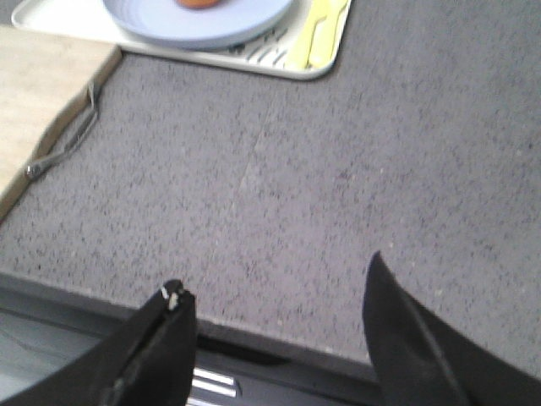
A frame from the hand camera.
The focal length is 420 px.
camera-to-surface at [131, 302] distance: 0.29 m
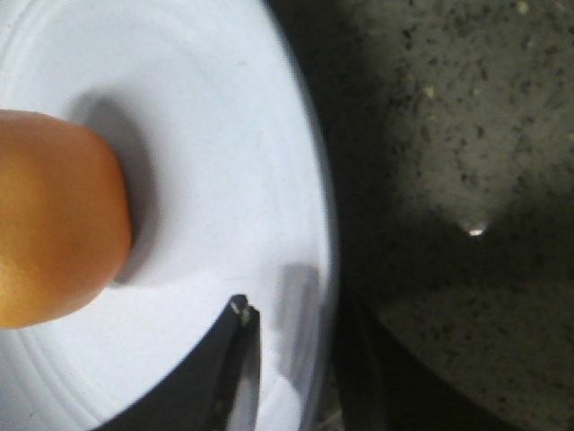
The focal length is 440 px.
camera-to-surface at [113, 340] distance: 0.18 m
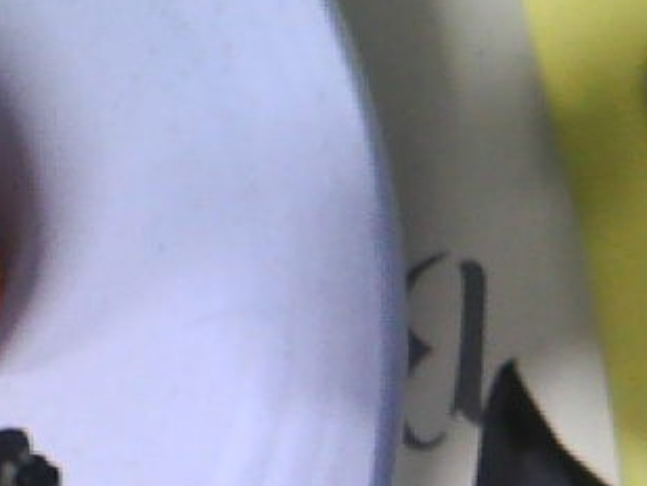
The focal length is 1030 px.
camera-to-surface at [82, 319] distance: 0.19 m
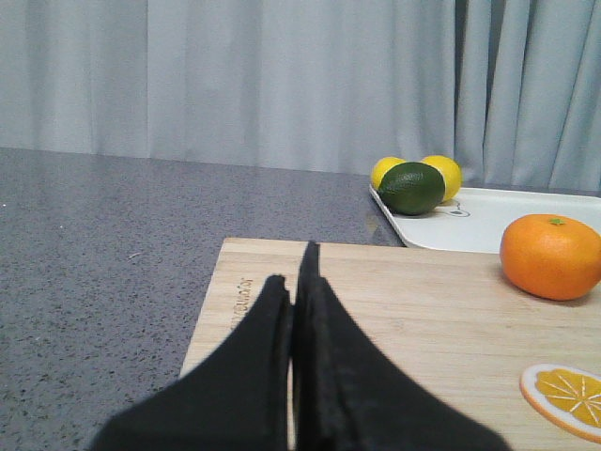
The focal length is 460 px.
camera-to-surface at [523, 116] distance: 0.79 m
